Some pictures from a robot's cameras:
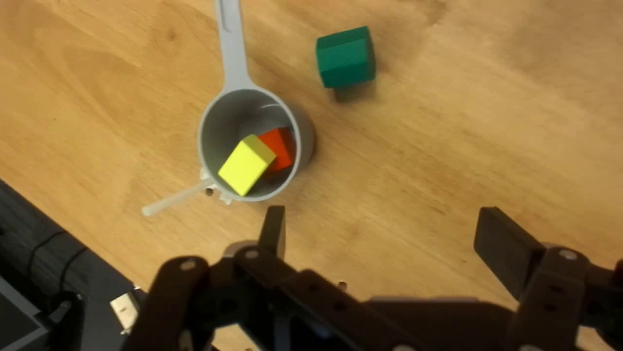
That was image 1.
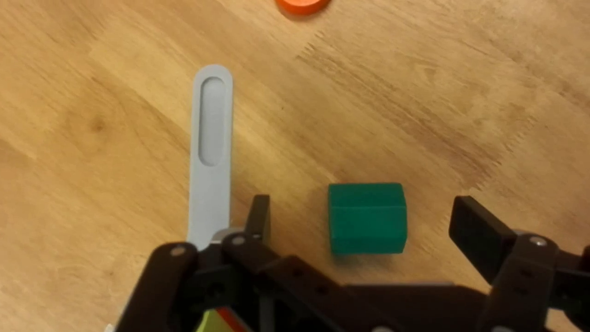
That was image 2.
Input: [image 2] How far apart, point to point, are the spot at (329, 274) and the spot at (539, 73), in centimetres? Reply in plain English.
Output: About 17.2 cm apart.
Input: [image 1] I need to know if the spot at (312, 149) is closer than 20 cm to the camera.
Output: No
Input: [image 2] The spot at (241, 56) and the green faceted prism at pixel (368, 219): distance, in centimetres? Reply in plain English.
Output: Estimated: 12.6 cm.
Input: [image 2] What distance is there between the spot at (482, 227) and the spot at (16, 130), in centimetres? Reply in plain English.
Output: Approximately 27.6 cm.
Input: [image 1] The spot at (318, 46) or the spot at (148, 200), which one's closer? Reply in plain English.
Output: The spot at (318, 46) is in front.
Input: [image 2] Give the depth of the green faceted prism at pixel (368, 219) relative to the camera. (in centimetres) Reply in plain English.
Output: 16.7 cm from the camera.
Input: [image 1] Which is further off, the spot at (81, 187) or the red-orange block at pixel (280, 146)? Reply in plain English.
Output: That's the spot at (81, 187).
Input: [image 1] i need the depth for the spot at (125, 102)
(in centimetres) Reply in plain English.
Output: Somewhere near 36.8 cm.
